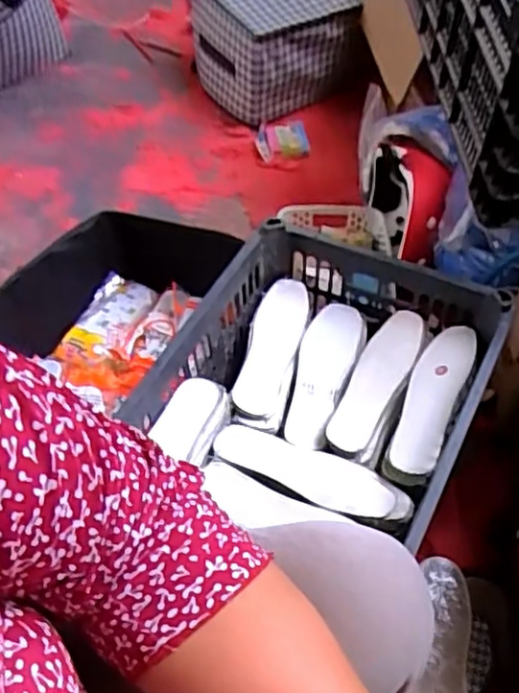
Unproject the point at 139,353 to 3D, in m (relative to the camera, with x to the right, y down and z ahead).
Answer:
(-0.190, 0.026, 1.078)

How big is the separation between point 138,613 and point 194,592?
0.098ft

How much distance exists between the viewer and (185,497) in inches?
13.40

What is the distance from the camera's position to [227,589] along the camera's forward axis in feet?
1.02

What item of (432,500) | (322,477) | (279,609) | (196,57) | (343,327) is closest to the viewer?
(279,609)

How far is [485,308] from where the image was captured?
0.82 metres

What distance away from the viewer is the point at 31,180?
60.27 inches

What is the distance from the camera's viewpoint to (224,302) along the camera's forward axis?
0.86 metres

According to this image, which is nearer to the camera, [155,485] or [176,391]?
[155,485]

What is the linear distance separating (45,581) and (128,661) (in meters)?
0.06

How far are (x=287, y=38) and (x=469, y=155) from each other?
0.70 meters

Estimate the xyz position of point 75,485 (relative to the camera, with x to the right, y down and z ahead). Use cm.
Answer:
(-8.0, 6.3, 28.1)

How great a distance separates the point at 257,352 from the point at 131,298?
37.1 centimetres

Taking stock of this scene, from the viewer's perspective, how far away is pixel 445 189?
1.10m

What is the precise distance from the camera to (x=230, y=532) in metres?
0.34

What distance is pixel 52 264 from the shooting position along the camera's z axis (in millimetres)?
1081

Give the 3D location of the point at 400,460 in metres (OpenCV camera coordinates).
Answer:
(0.163, 0.135, 0.728)

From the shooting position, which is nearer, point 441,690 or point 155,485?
point 155,485

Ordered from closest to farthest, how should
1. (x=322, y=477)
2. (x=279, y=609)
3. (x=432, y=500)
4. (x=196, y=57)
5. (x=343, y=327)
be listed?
(x=279, y=609) < (x=432, y=500) < (x=322, y=477) < (x=343, y=327) < (x=196, y=57)

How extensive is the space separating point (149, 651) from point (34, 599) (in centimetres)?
6.2

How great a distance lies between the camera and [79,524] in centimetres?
28.3

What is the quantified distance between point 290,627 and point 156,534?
0.274 ft
